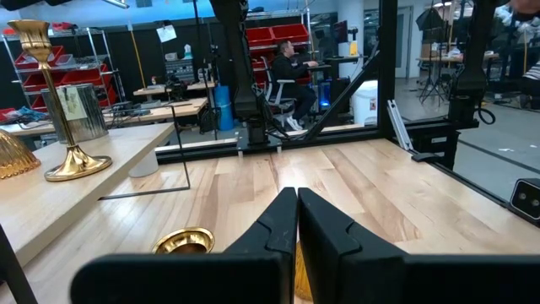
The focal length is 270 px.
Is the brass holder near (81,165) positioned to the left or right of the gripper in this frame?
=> left
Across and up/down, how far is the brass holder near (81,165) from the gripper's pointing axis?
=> left 23.4 cm and down 6.4 cm
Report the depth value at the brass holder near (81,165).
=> 31.6 cm
